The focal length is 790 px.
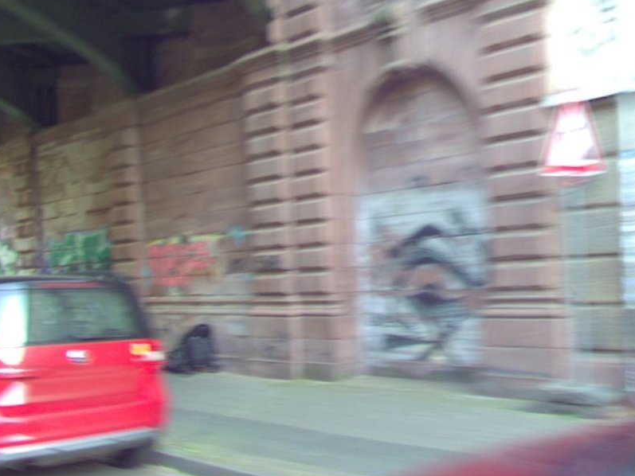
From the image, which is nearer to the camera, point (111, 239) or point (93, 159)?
point (111, 239)

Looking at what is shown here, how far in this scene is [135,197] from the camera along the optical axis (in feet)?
46.2

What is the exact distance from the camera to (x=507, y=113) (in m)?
8.10

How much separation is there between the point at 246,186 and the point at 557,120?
5.98m

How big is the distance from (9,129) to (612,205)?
16.7 m

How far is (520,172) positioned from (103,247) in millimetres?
9311

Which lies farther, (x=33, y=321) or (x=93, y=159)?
(x=93, y=159)

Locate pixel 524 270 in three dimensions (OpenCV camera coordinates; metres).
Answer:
(2.11, 0.31, 7.87)

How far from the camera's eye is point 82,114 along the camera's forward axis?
57.1 ft

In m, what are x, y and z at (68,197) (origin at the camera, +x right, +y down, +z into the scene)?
(-4.63, -0.73, 16.25)

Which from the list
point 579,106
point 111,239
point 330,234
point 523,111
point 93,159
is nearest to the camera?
point 579,106

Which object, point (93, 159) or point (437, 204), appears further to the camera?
point (93, 159)

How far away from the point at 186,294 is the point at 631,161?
775cm

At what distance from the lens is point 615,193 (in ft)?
23.9

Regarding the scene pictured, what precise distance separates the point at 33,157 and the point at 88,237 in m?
2.81

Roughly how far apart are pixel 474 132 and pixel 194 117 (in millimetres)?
5290

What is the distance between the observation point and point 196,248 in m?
12.8

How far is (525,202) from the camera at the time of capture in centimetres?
790

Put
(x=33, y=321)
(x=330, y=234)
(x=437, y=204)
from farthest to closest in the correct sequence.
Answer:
1. (x=330, y=234)
2. (x=437, y=204)
3. (x=33, y=321)

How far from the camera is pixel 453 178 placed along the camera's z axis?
366 inches

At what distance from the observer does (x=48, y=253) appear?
670 inches

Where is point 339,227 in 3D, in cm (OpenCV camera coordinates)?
(31, -13, 1037)

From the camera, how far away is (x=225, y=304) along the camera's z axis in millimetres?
12136
